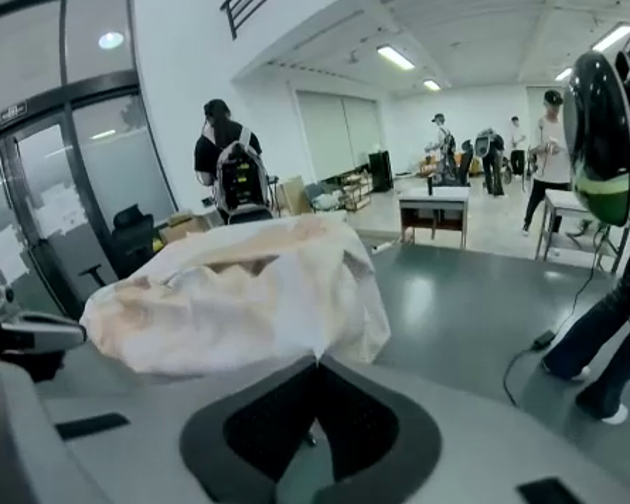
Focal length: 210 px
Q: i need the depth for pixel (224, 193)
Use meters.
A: 1.37
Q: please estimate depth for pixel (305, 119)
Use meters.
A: 3.68
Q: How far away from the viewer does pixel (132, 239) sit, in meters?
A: 1.63
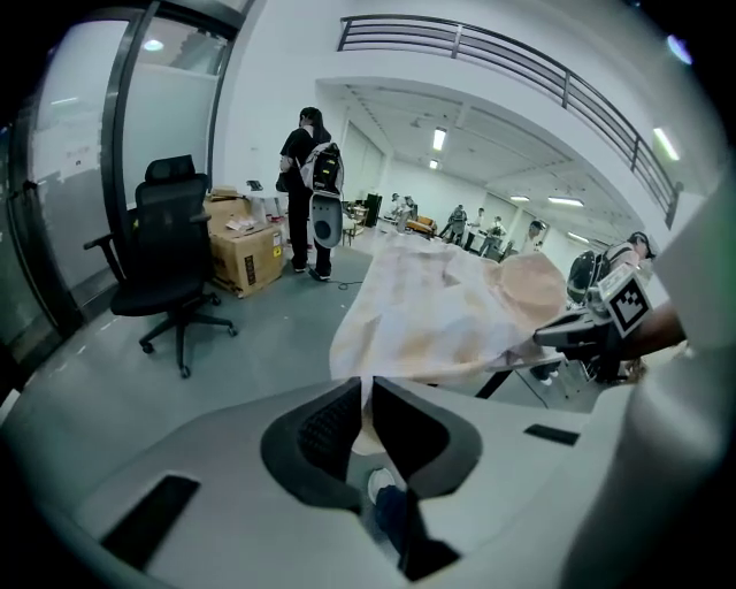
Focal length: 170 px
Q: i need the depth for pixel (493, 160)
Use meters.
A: 2.93
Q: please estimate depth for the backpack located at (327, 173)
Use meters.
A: 1.17
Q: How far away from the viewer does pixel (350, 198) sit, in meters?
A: 4.37
